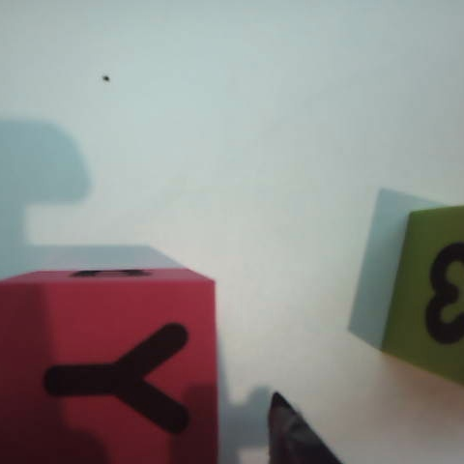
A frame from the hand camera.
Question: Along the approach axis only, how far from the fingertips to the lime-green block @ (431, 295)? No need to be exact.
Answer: 5 centimeters

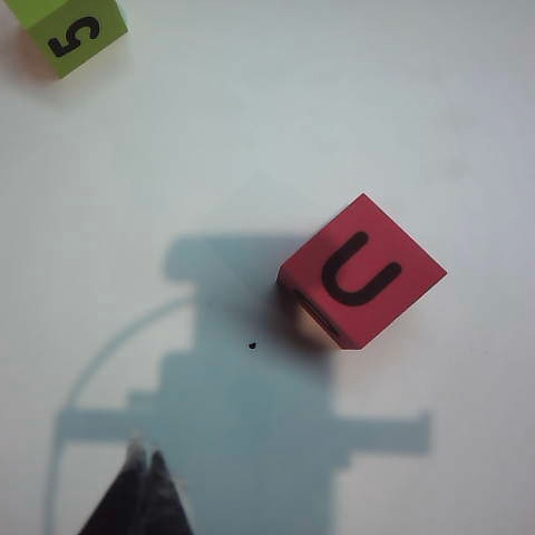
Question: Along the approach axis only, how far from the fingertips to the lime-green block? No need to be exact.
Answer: 25 centimeters

